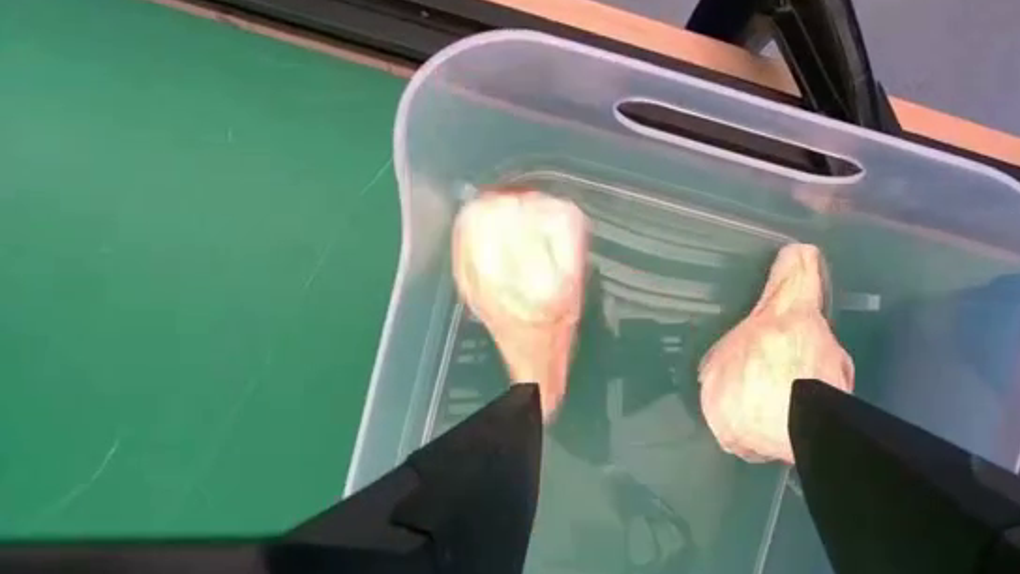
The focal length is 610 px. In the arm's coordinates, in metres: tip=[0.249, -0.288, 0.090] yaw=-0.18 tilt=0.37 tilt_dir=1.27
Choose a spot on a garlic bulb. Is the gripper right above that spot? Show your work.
Garlic bulb: at (518, 227)
Spot straight below the gripper: (614, 366)
Gap right in the picture ≈ -0.029 m
Gap up in the picture ≈ 0.041 m
Picture right, in the arm's axes = (cos(yaw), sin(yaw)) = (cos(-0.18), sin(-0.18)) = (0.984, -0.179)
Picture up, in the arm's axes = (-sin(yaw), cos(yaw)) = (0.179, 0.984)
Move = gap right · picture right + gap up · picture up = -0.029 · (0.984, -0.179) + 0.041 · (0.179, 0.984) = (-0.021, 0.046) m
New position = tip + move = (0.249, -0.288) + (-0.021, 0.046) = (0.228, -0.242) m
Length of the move = √((-0.021)² + 0.046²) = 0.051 m
Lined up (within 0.02 m)? 0.051 ≥ 0.02, so no
